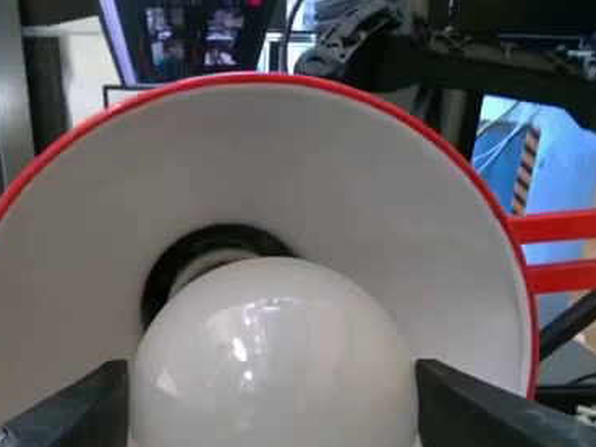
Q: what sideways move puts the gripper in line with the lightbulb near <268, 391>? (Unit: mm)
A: left by 3
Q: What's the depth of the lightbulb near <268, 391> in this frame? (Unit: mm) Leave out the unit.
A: 96
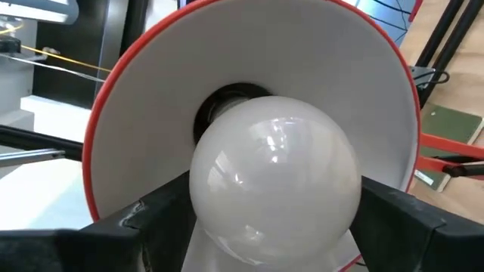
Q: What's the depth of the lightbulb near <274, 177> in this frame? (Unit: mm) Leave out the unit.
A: 73
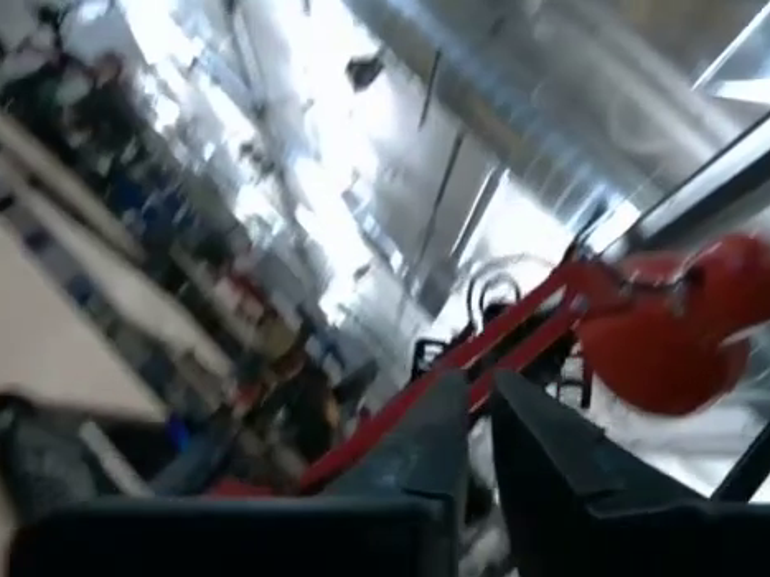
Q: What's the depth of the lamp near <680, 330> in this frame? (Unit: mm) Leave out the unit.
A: 345
